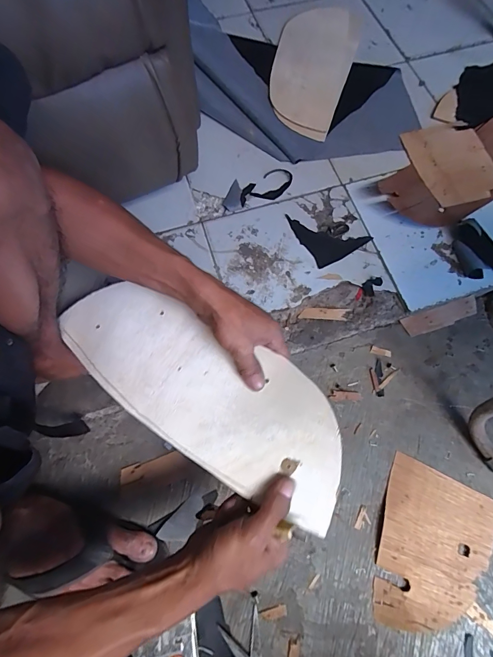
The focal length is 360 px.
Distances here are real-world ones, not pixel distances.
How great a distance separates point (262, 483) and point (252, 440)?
0.044 metres

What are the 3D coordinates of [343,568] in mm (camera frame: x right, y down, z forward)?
(135, 327, 514)

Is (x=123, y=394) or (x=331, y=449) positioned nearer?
(x=331, y=449)

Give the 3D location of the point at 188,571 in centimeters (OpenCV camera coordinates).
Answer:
(-5.1, 22.1, 35.2)

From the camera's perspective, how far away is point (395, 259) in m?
0.659

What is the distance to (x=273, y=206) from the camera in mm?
703

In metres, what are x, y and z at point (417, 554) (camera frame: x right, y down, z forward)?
(0.236, 0.307, 0.506)

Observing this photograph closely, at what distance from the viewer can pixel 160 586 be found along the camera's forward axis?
1.128ft

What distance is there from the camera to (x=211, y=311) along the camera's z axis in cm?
39.7

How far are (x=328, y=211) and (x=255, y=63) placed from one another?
42.9 cm

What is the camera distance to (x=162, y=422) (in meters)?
0.440

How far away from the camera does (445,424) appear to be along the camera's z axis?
56.8 centimetres

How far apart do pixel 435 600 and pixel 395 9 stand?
124.2cm

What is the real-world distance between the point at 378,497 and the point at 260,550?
10.55 inches

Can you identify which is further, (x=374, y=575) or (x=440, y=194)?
(x=440, y=194)

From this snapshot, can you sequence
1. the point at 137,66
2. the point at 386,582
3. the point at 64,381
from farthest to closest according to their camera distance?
the point at 64,381 → the point at 386,582 → the point at 137,66

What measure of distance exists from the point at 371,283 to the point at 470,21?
2.632 feet

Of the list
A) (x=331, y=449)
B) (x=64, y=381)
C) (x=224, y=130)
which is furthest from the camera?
(x=224, y=130)

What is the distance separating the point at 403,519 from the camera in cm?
52.0

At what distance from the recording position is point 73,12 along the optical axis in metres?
0.356

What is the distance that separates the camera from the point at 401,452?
558 mm

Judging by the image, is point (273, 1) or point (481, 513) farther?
point (273, 1)

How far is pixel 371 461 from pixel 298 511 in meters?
0.232
